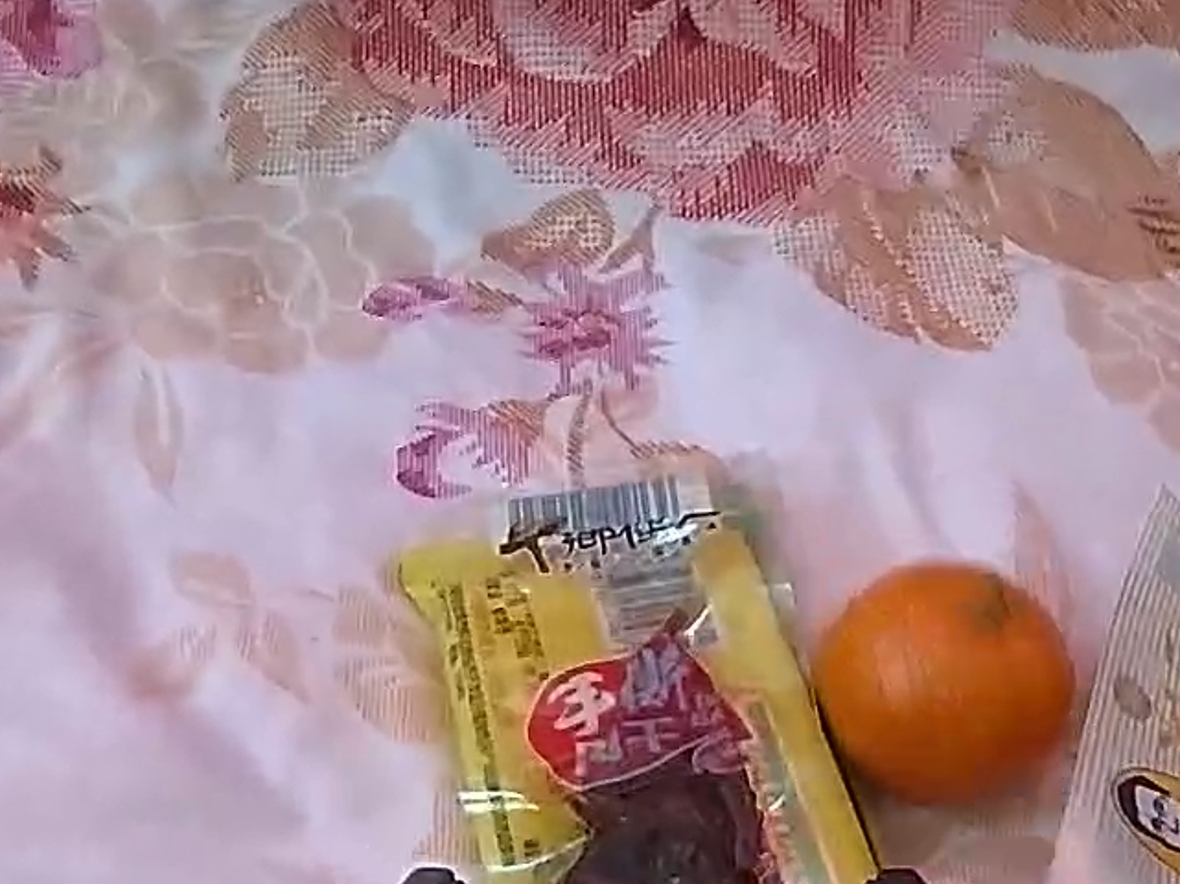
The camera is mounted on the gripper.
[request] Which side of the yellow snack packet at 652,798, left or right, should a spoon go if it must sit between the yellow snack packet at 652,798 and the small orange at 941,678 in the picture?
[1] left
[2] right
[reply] 2
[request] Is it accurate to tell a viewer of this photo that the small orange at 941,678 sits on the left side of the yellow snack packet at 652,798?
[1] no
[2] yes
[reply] 1
